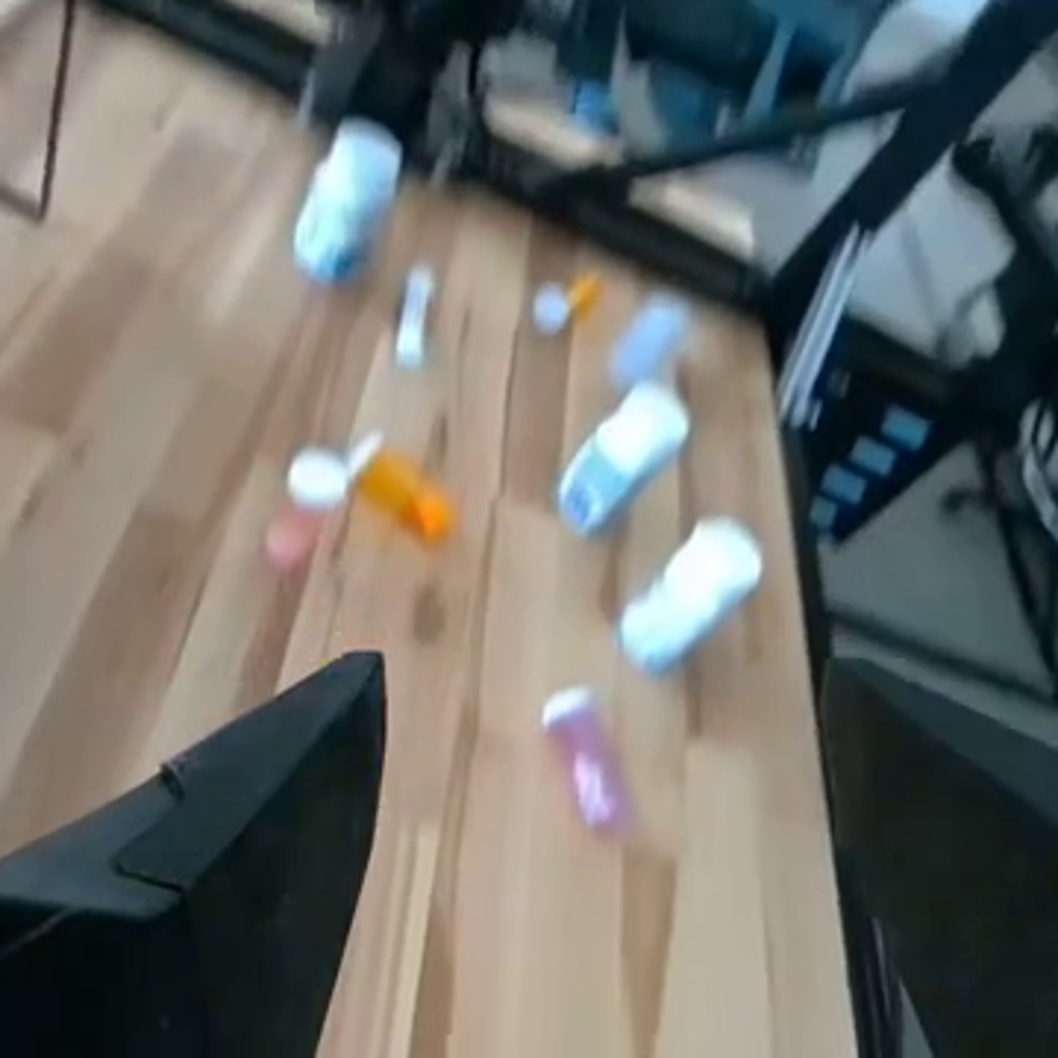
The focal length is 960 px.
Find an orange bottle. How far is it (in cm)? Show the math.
Position in the image: (389, 480)
Opposite edges: (354, 455), (450, 528)
Size in the image = sqrt((450 - 354)**2 + (528 - 455)**2) = 121 px
True size ~ 6.5 cm
Depth = focal length * true size / size in the image = 960 * 6.5 / 121 = 51.6 cm
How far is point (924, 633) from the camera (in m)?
2.174
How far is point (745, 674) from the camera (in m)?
0.582
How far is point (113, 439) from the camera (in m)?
0.473
